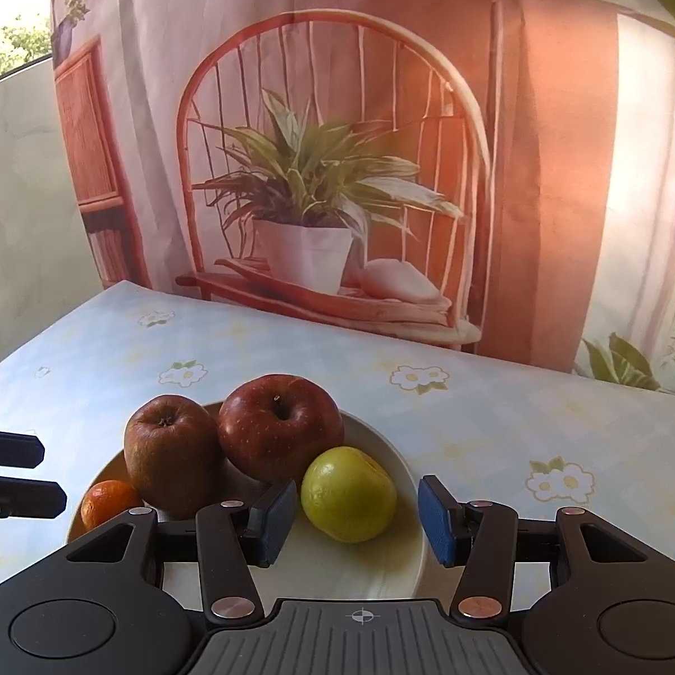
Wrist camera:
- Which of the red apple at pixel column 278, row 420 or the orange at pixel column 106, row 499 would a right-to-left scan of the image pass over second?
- The orange
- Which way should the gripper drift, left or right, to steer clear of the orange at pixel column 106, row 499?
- Right
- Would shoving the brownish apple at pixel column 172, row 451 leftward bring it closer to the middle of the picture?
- No
